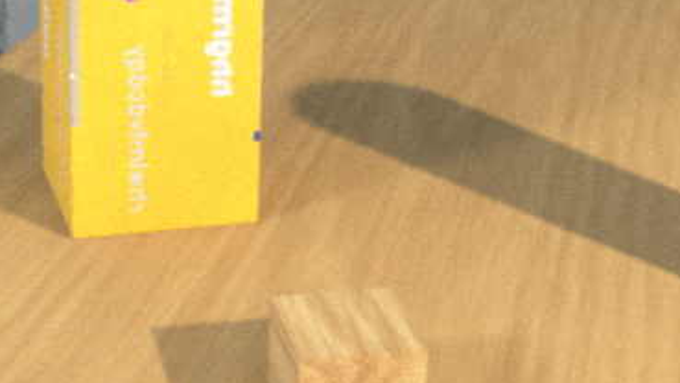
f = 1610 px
real distance the spot at (373,323) to the spot at (13,83) (centimetres): 33.1
the spot at (56,256) to the spot at (56,39) dist (centimetres): 8.1
the spot at (181,105) depth (centimetres): 59.8
